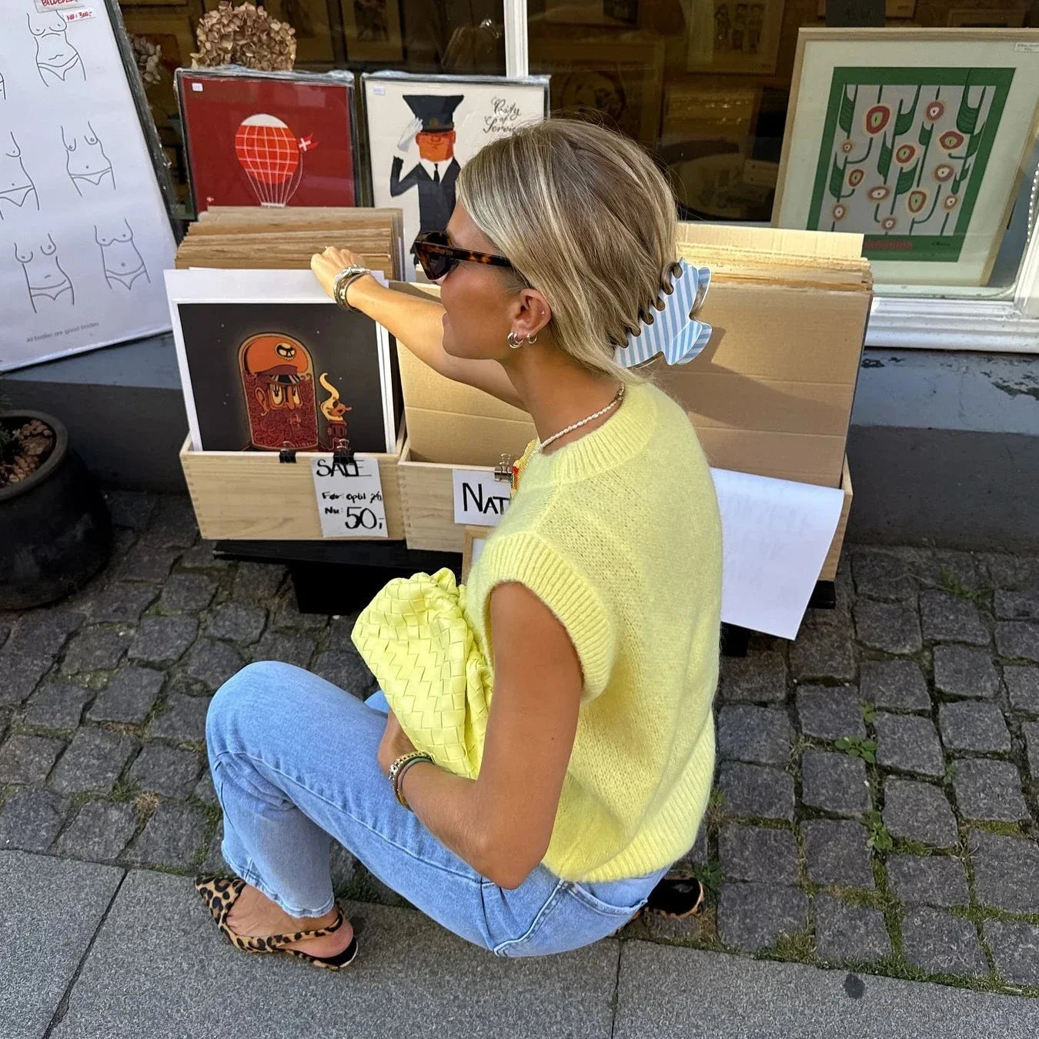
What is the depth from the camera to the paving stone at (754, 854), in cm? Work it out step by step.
Edges: (719, 853), (797, 853)
Actual size across the view ≈ 20.0 cm
Size in pixels = 797 − 719 = 78 px
Focal length ≈ 930 px
Distance = focal length × actual size ÷ size in pixels = 930 × 20.0 ÷ 78 = 238.5 cm
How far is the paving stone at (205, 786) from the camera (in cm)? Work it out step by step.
Edges: (204, 767), (215, 805)
Actual size across the view ≈ 11.1 cm
Size in pixels = √((215 − 204)² + (805 − 767)²) = 40 px
Distance = focal length × actual size ÷ size in pixels = 930 × 11.1 ÷ 40 = 258.1 cm
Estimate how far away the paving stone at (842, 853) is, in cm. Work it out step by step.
Edges: (804, 853), (869, 853)
Actual size across the view ≈ 16.7 cm
Size in pixels = 869 − 804 = 65 px
Distance = focal length × actual size ÷ size in pixels = 930 × 16.7 ÷ 65 = 238.9 cm
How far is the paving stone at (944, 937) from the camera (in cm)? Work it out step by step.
Edges: (903, 948), (981, 948)
Actual size across the view ≈ 18.6 cm
Size in pixels = 981 − 903 = 78 px
Distance = focal length × actual size ÷ size in pixels = 930 × 18.6 ÷ 78 = 221.8 cm
